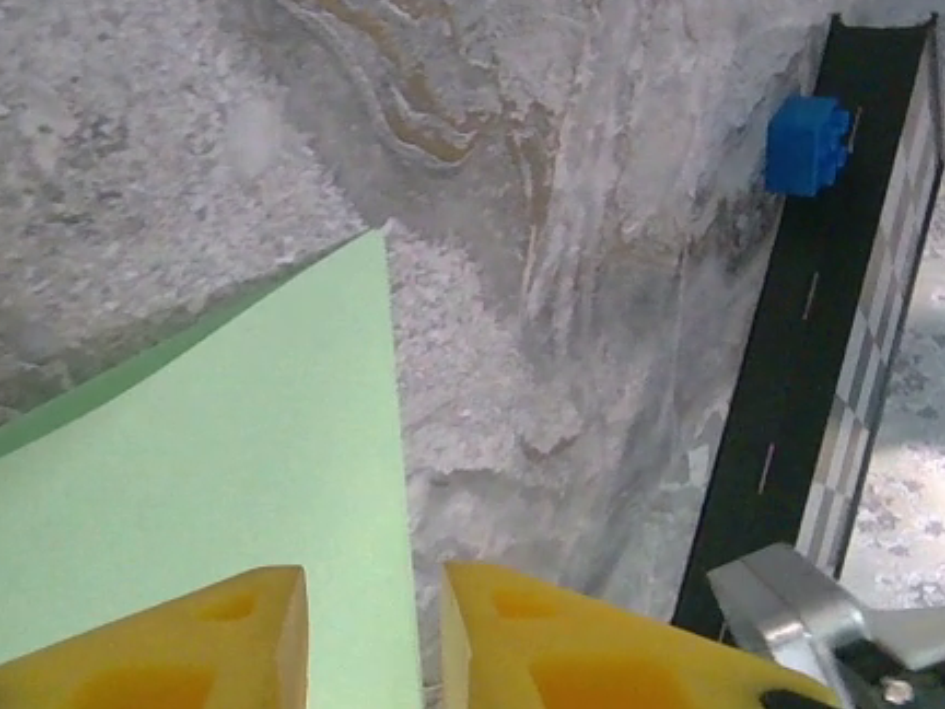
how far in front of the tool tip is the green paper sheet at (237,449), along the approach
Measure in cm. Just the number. 5
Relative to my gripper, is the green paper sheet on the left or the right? left
